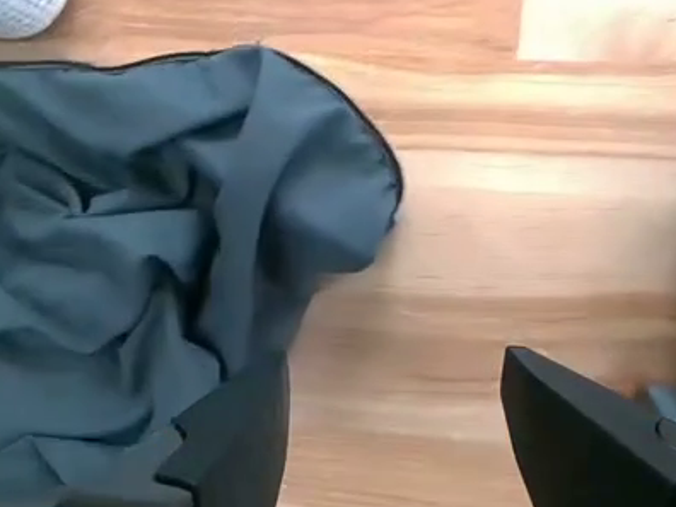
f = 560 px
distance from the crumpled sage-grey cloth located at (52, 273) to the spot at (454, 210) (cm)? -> 13.1 centimetres or so.
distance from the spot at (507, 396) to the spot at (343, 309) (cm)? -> 9.5 centimetres or so.
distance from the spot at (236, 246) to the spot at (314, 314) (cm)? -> 4.3 centimetres or so.
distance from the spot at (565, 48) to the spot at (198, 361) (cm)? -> 15.2 centimetres or so.
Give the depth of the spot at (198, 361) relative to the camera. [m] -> I'd say 0.171 metres.
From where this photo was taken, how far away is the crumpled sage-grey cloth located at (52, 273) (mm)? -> The camera is 176 millimetres from the crumpled sage-grey cloth located at (52, 273).
